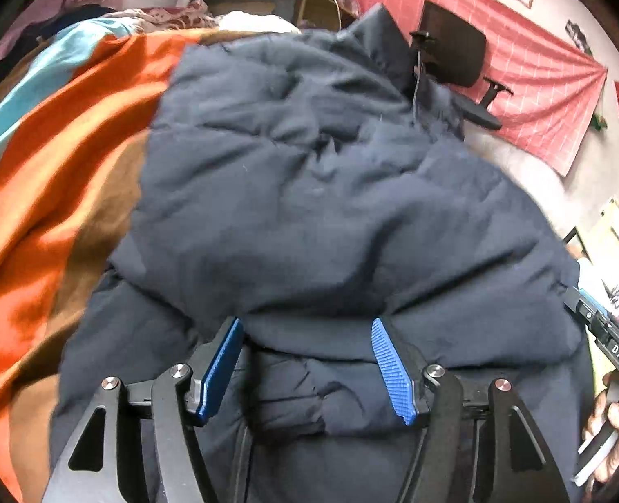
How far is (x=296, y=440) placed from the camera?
0.320ft

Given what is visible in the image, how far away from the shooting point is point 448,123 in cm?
27.8

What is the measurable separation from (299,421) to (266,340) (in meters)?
0.042

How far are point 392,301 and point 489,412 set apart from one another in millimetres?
71

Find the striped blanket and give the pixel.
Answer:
(59, 177)

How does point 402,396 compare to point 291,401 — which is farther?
point 291,401

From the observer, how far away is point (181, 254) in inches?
4.28

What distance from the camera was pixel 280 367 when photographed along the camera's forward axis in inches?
4.38

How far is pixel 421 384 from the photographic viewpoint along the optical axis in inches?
2.63

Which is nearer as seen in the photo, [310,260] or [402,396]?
[402,396]

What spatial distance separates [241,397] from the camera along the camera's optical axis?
102 millimetres

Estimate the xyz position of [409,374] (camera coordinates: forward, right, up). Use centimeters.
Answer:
(7.1, 3.3, -4.0)

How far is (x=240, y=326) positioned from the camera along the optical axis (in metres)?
0.103

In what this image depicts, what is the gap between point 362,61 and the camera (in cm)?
21.6

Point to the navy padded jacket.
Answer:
(324,210)

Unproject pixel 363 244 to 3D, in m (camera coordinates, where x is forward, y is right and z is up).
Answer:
(0.108, 0.023, 0.003)

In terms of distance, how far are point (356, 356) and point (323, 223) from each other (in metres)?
0.064

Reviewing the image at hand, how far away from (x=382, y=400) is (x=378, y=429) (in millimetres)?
15
